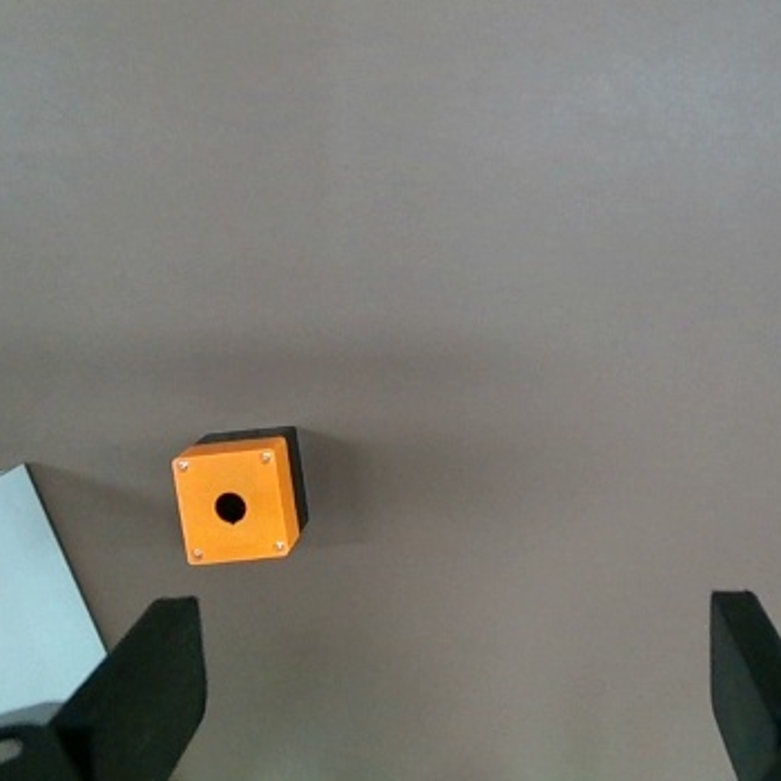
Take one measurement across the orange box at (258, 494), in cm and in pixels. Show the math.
Real span ≈ 8.3 cm
Edge pixels: (180, 502), (302, 490)
Span in the image = sqrt((302 - 180)^2 + (502 - 490)^2) = 123 px
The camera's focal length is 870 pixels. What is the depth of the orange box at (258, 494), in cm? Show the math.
Distance = focal length * real span / span in the image = 870 * 8.3 / 123 = 58.7 cm
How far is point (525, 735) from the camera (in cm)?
67.9
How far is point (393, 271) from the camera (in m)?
0.638
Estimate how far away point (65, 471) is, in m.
0.656
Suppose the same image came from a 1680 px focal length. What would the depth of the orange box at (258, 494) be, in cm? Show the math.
Distance = focal length * real span / span in the image = 1680 * 8.3 / 123 = 113.4 cm
